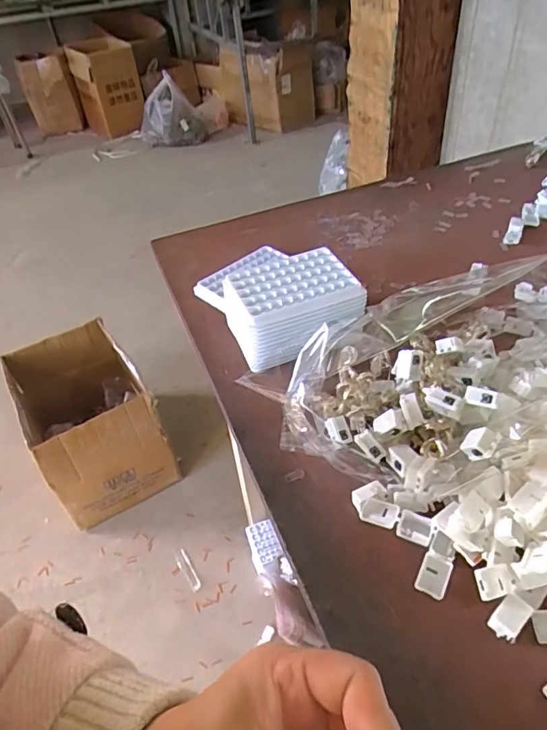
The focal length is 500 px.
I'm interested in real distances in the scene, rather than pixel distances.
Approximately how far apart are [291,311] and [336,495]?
0.629ft

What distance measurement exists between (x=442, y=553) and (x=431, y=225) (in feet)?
1.699

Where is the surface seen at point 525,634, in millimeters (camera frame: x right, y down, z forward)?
(166, 177, 327)

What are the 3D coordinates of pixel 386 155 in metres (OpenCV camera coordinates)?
(0.313, -0.579, 1.379)

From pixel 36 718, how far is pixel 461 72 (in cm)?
147.7

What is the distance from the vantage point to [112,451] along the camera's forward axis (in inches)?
43.57

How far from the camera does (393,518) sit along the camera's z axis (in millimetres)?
388

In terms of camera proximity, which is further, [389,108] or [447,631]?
[389,108]

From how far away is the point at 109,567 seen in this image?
114.6 cm

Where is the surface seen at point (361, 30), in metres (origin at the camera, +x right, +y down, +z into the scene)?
(0.231, -0.875, 1.305)

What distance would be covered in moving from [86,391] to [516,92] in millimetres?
1334

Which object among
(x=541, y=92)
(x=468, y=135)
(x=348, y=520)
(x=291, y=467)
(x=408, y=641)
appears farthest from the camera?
(x=468, y=135)

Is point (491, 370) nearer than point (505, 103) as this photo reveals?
Yes

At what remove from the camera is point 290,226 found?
73.8cm

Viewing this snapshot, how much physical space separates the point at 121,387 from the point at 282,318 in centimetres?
76.3

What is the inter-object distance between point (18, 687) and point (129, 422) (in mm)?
852

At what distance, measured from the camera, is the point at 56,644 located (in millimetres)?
279

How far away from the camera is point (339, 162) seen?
215.8cm

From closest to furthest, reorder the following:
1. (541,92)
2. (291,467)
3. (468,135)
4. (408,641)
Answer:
(408,641) → (291,467) → (541,92) → (468,135)

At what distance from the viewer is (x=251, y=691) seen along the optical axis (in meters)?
0.209

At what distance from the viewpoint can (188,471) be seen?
1.316 metres

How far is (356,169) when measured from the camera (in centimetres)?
159.2

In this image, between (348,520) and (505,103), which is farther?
(505,103)
